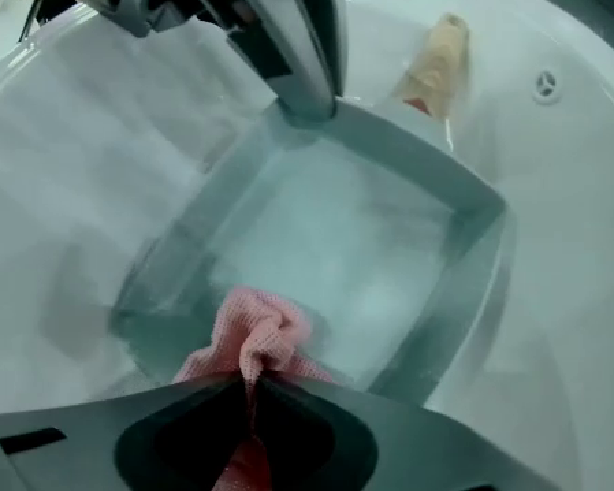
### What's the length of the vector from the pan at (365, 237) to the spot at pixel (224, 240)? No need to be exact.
4in.

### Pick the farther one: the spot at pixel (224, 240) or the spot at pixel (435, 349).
The spot at pixel (224, 240).

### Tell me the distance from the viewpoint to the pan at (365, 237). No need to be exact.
5in.

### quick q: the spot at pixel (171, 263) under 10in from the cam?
Yes.

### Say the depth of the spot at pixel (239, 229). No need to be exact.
5in.

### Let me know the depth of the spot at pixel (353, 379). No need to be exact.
4in.

